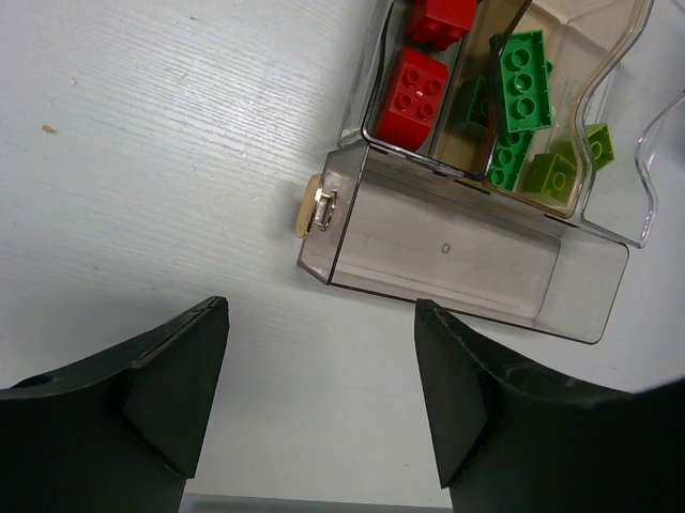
How distant is pixel (145, 431) from the tan latch @ (314, 206), in inches? Number only.
Answer: 6.6
Report the depth value at pixel (647, 48). Answer in inches. Number only.
Answer: 14.1
Judging by depth only, is pixel (145, 431) nearer to the viewer than the tan latch @ (314, 206)? (Y/N)
Answer: Y.
Find the real distance, not the image one, between pixel (487, 472) and pixel (647, 48). Answer in inches. Number only.
Answer: 17.0
which one closer to camera, pixel (105, 371) or pixel (669, 201)?
Answer: pixel (105, 371)
Work out how far pixel (535, 74) is from the camera's viewpoint. Answer in inches. Number only.
Answer: 11.1
In this photo, does pixel (487, 472) lie less than 7.3 inches from the point the shot was taken from? (Y/N)
Answer: Y.
Has pixel (124, 210) got more than 4 inches of space between it and the camera? (Y/N)
Answer: Y.
